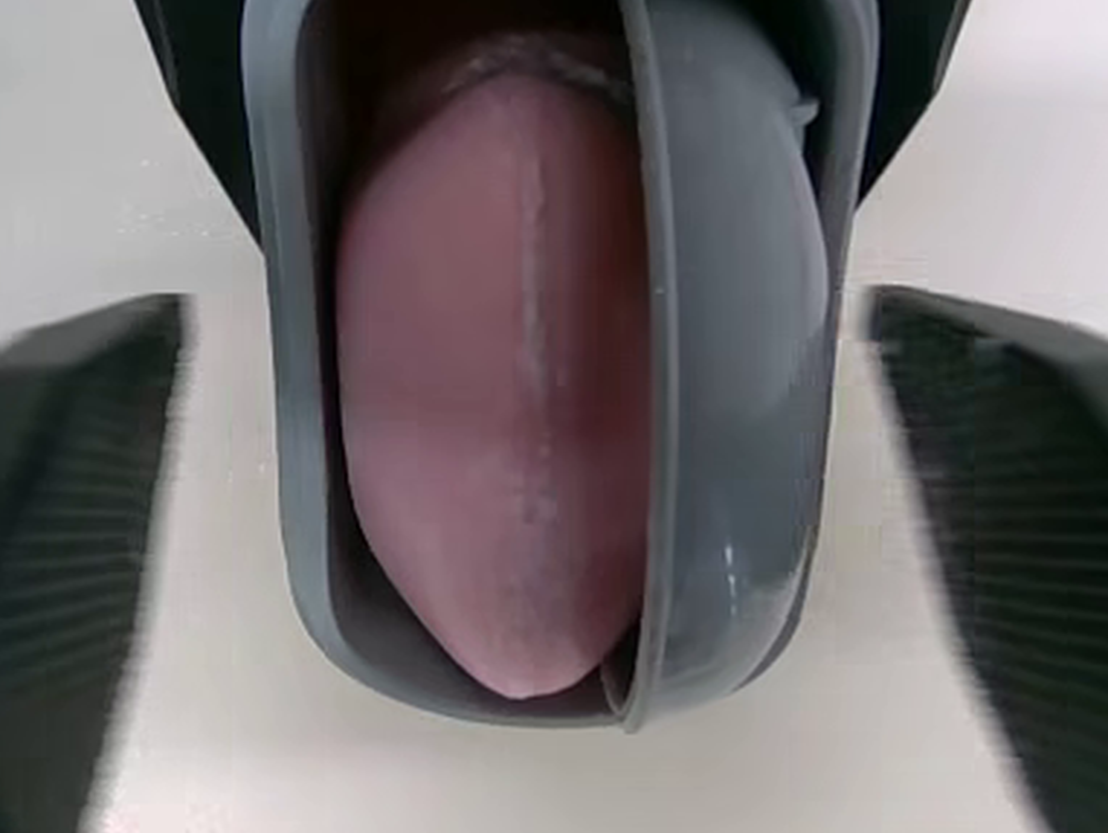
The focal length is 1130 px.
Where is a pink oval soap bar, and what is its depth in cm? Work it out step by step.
Position in the image: (465, 396)
Endpoints: (494, 74), (494, 692)
Span in pixels = 692 - 74 = 618 px
Physical span ≈ 4.2 cm
Depth = focal length · physical span / span in pixels = 1130 · 4.2 / 618 = 7.7 cm
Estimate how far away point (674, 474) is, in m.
0.07
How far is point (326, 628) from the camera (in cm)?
8.6
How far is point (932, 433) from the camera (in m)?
0.09
